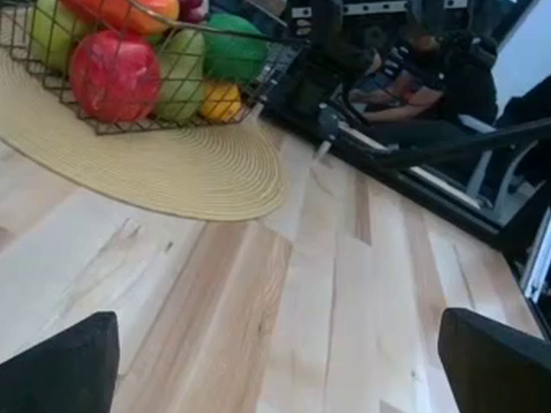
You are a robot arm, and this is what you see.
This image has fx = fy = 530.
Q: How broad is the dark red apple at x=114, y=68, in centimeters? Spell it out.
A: eight centimetres
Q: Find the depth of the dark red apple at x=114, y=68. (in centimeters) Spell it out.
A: forty-five centimetres
